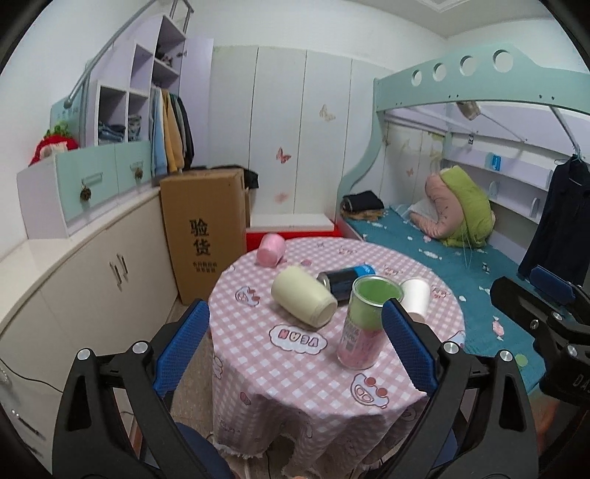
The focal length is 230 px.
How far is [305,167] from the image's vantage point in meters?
1.810

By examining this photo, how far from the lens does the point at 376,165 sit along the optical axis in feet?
6.132

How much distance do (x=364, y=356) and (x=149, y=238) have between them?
3.553 ft

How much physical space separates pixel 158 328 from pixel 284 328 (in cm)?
98.9

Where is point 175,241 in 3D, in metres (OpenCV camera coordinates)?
(-0.681, 0.028, 1.161)

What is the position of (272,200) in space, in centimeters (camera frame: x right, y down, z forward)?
(-19.2, -30.1, 187.9)

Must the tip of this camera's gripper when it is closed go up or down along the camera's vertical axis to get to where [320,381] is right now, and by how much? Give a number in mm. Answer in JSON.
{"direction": "down", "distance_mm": 170}

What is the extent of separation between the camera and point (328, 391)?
0.841ft

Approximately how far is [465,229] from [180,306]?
2.027m

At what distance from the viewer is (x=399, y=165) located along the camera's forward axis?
6.199 ft

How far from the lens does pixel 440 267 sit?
110.2 cm

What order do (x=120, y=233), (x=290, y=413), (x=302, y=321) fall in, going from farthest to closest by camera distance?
(x=120, y=233), (x=302, y=321), (x=290, y=413)

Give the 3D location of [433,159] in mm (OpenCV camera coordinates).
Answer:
(1400, -783, 1894)

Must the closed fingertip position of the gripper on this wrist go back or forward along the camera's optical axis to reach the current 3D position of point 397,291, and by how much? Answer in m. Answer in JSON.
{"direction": "forward", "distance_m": 0.134}

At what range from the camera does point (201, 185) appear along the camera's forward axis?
1.051 meters

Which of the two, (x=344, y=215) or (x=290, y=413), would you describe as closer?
(x=290, y=413)

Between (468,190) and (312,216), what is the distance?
130.8 cm

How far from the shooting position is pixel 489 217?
1219 millimetres

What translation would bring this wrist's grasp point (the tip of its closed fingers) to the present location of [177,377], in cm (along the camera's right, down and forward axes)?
(-4.6, 2.1, -6.3)

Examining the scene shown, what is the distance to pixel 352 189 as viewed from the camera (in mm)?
1929

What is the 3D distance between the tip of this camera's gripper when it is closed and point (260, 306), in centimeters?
31.4

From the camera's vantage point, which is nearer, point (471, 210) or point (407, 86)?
point (407, 86)

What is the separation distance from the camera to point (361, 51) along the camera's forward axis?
1.437 meters

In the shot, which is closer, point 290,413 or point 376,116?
point 290,413

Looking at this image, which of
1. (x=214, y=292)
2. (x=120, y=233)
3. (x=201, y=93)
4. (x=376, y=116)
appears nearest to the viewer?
(x=214, y=292)

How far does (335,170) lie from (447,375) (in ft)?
6.321

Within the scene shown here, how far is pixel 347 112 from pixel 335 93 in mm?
193
